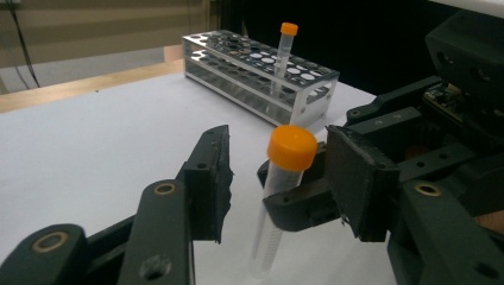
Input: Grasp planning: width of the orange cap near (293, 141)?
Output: 2.1 cm
